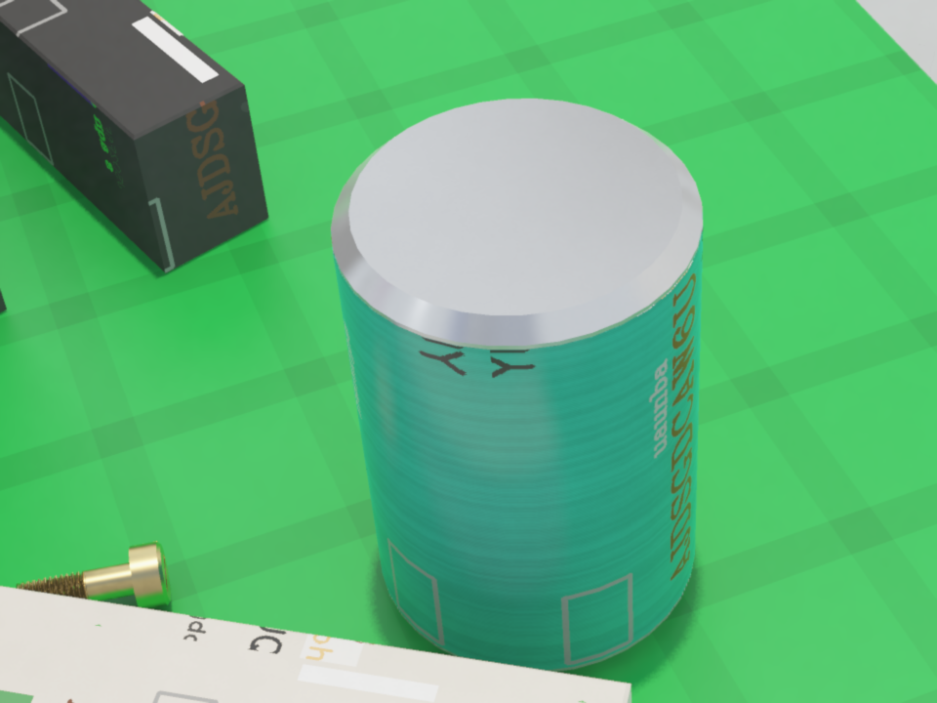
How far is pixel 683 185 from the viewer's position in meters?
0.384

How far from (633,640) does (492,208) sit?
0.111 meters

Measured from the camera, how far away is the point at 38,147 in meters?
0.580

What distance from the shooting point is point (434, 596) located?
42.3cm

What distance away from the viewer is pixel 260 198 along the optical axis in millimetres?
547

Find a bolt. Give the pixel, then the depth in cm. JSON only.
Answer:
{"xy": [116, 580], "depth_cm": 44.9}

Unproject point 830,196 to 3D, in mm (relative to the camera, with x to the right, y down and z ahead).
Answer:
(102, -44, 545)

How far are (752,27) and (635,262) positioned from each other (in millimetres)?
258

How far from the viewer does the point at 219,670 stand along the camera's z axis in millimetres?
389

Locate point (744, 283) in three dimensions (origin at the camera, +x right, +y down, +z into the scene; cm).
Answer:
(7.4, -1.8, 52.2)

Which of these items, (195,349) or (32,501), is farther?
(195,349)

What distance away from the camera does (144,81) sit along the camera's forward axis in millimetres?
523

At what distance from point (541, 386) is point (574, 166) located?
5.0cm

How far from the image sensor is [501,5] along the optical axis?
0.622 meters

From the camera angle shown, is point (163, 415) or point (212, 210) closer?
point (163, 415)

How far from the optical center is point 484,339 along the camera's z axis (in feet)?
1.181

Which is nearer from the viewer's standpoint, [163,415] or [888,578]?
[888,578]

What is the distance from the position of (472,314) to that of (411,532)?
7.1 cm
